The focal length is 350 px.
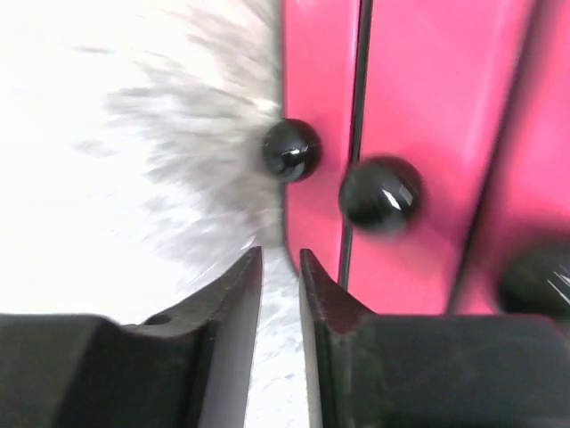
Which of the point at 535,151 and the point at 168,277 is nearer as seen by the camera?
the point at 535,151

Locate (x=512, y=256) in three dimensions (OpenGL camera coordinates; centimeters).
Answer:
(5.5, -1.1, -8.6)

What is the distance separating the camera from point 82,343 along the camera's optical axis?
0.116ft

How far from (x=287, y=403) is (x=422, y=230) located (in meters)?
0.27

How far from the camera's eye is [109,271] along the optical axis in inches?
6.97

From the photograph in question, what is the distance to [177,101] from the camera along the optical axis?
0.533 ft

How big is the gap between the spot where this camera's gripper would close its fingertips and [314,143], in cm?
5.4

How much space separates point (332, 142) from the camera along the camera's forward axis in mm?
156

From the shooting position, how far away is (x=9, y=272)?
0.497 feet

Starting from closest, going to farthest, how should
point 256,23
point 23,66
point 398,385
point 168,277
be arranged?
point 398,385 < point 23,66 < point 256,23 < point 168,277

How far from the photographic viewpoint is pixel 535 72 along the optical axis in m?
0.09

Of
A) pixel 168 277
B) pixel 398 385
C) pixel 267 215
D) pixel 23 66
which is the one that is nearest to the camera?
pixel 398 385

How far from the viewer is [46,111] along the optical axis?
0.14 meters

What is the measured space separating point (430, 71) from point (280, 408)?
0.32 m

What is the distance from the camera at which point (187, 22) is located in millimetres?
151

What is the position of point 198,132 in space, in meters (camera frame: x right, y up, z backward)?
(-0.047, 0.040, -0.174)

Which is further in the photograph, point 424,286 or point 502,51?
point 424,286

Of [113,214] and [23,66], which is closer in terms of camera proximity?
[23,66]

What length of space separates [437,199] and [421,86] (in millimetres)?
37

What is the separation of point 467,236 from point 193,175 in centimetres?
13.1

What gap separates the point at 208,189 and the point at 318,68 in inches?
3.36

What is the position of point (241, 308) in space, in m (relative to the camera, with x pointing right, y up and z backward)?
(-0.016, -0.030, -0.108)

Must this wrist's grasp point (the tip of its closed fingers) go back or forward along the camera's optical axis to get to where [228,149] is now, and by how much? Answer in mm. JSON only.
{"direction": "forward", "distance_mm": 38}

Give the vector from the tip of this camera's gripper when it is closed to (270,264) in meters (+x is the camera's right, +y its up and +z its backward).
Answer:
(-0.009, -0.017, -0.091)

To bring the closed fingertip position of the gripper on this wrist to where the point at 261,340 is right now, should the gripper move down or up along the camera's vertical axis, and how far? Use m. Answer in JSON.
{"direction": "down", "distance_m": 0.080}

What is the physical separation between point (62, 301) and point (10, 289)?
0.89 inches

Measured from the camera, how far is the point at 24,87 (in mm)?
129
